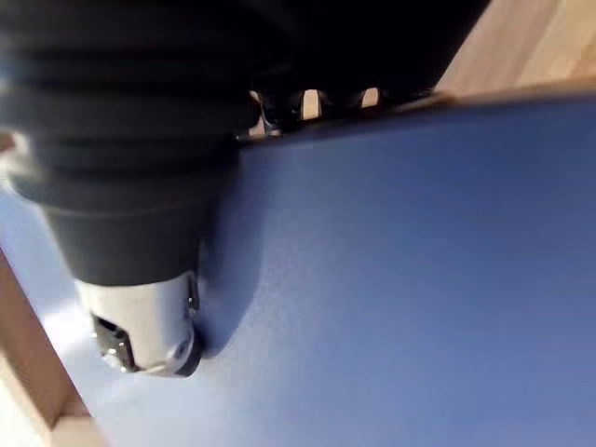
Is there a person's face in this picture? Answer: No, there's no face anywhere in view.
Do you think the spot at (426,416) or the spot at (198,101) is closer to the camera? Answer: spot at (198,101)
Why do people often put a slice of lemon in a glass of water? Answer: It gives the water a fresh, slightly tart flavour.
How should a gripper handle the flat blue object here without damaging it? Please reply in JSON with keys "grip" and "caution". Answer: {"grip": "hold it gently by an edge", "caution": "avoid pressing the hard tip into the surface, which could scratch or dent it"}
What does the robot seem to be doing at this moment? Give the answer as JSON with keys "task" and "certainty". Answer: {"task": "reaching toward or touching a flat item with its gripper, perhaps to move it", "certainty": "low, since one close-up frame does not show the goal"}
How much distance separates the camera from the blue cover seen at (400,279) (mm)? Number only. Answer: 76
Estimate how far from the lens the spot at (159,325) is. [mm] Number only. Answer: 84
